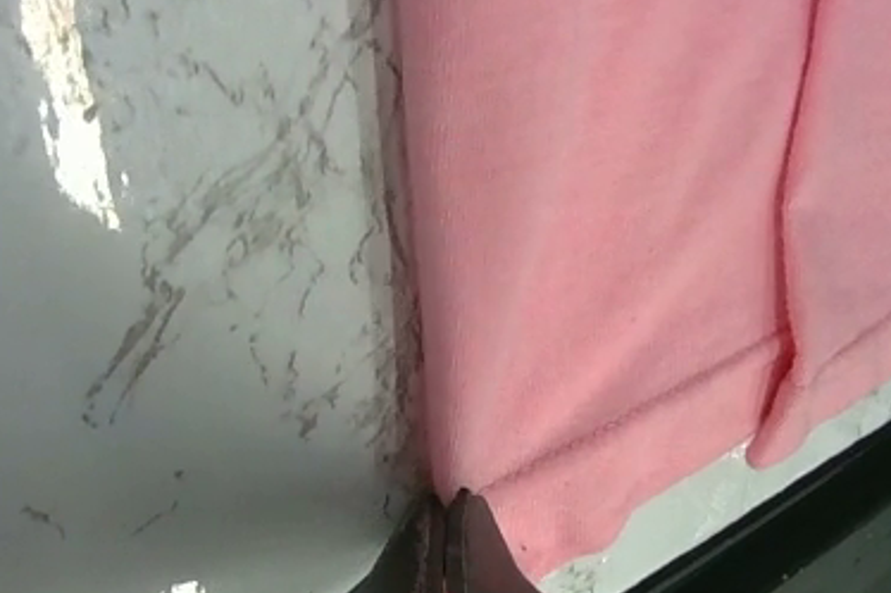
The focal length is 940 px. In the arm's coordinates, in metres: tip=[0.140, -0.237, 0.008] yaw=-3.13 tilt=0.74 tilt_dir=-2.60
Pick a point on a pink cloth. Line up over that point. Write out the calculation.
Pink cloth: at (744, 89)
Where the gripper would land: (435, 513)
Gap right in the image ≈ 0.060 m
Gap up in the image ≈ 0.059 m
Image right, in the arm's axes = (cos(yaw), sin(yaw)) = (cos(-3.13), sin(-3.13)) = (-1.000, -0.012)
Image up, in the arm's axes = (-sin(yaw), cos(yaw)) = (0.012, -1.000)
Move = gap right × image right + gap up × image up = 0.060 × (-1.000, -0.012) + 0.059 × (0.012, -1.000) = (-0.059, -0.060) m
Target = tip + move = (0.140, -0.237) + (-0.059, -0.060) = (0.081, -0.297) m
Length of the move = √((-0.059)² + (-0.060)²) = 0.084 m
Lined up before moving (within 0.02 m)? 0.084 ≥ 0.02, so no
